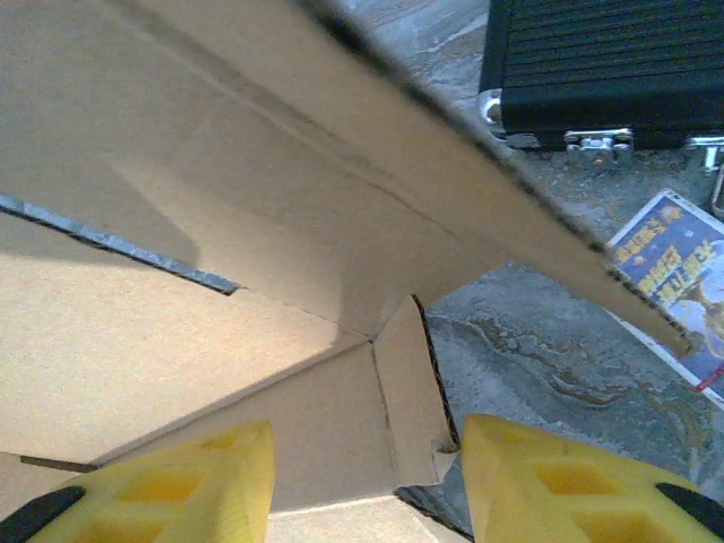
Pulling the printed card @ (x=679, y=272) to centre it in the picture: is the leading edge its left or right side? Left.
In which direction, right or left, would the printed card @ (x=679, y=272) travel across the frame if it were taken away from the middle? Right.
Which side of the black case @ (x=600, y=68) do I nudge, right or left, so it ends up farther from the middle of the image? Left.
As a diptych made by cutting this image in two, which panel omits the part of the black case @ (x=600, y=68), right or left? Left.
